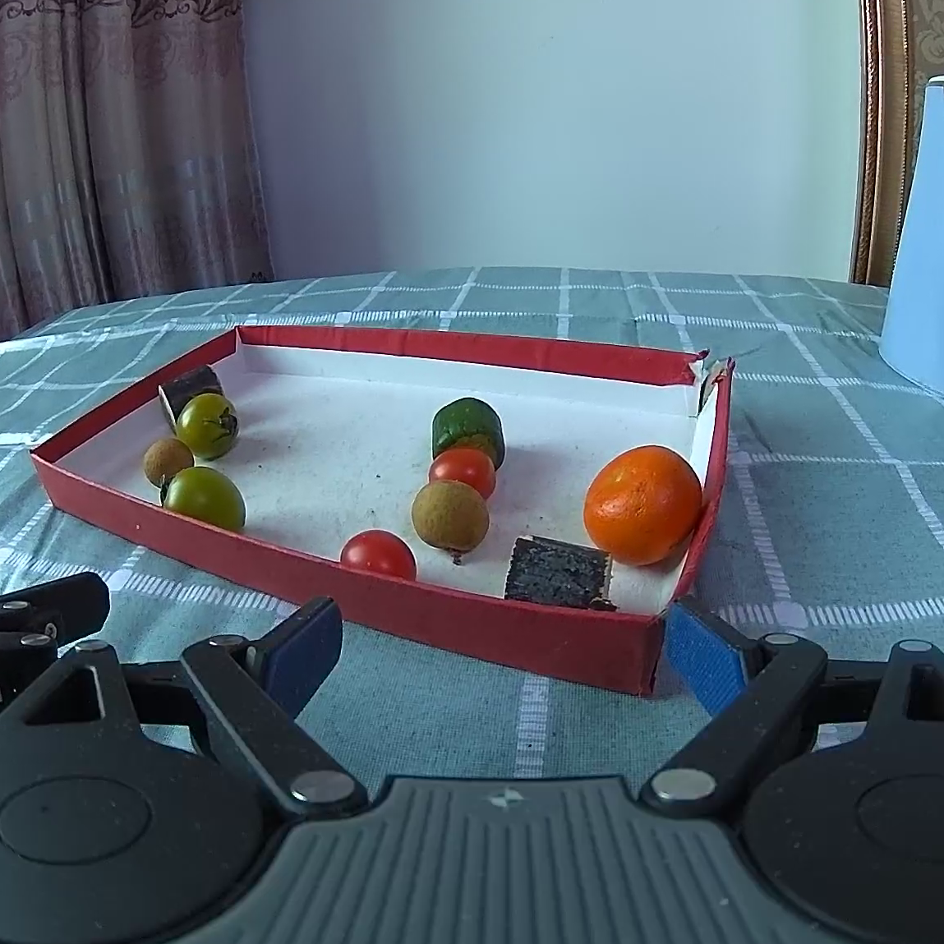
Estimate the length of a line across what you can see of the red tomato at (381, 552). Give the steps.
Actual span ~ 2.5 cm
Endpoints: (344, 545), (414, 558)
Span in pixels = sqrt((414 - 344)**2 + (558 - 545)**2) = 71 px
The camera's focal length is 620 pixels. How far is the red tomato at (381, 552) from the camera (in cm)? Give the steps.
Distance from the camera = focal length * actual span / span in pixels = 620 * 2.5 / 71 = 21.8 cm
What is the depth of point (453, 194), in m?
1.117
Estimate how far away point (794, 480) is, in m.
0.271
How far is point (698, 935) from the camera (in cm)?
3.6
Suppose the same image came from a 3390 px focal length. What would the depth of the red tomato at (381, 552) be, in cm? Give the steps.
Distance from the camera = focal length * actual span / span in pixels = 3390 * 2.5 / 71 = 119.4 cm
